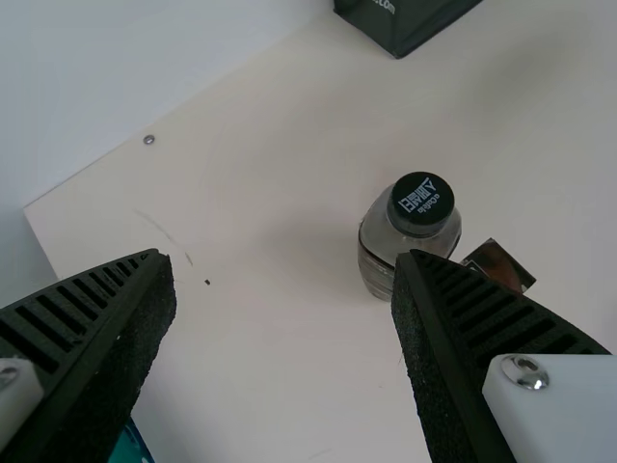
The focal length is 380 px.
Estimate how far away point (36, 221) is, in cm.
44.2
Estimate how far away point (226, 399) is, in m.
0.351
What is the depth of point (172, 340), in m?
0.376
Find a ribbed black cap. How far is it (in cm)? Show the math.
Location: (420, 203)
Opposite edges: (405, 233), (435, 174)
Size in pixels = √((435 - 405)² + (233 - 174)²) = 66 px
Actual size ≈ 4.1 cm
Distance = focal length · actual size / size in pixels = 380 · 4.1 / 66 = 23.6 cm
